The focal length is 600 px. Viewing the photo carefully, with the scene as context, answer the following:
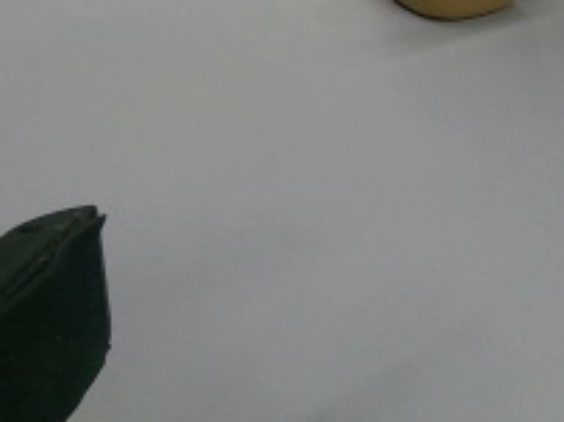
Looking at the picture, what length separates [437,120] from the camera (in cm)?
24.8

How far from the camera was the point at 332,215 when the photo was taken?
0.204 m

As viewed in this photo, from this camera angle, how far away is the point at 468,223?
0.205 meters

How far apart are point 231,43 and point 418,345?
0.176 m

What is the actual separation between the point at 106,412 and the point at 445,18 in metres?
0.258

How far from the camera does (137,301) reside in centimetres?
17.4

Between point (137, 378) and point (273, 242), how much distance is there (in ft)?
0.196

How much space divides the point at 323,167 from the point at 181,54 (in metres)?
0.097

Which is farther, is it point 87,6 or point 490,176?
point 87,6

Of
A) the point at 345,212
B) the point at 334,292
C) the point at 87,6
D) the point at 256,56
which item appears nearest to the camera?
the point at 334,292

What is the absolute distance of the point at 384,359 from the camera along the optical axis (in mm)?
165

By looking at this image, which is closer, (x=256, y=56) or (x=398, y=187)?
(x=398, y=187)

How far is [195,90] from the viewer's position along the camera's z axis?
25.3cm

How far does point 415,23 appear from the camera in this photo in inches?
12.25

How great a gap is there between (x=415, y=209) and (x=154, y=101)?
0.114 metres

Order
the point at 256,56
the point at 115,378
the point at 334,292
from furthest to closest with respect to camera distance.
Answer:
the point at 256,56, the point at 334,292, the point at 115,378

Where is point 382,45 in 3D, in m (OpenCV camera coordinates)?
(0.050, -0.082, 0.292)

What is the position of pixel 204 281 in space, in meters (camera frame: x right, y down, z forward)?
(-0.023, 0.021, 0.181)

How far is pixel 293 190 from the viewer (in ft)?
0.696

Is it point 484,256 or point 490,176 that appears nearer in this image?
point 484,256

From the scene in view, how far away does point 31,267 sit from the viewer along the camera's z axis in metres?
0.074

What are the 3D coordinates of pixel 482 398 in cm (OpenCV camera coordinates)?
(5.3, 4.9, 15.7)

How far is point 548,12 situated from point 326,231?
0.753 ft
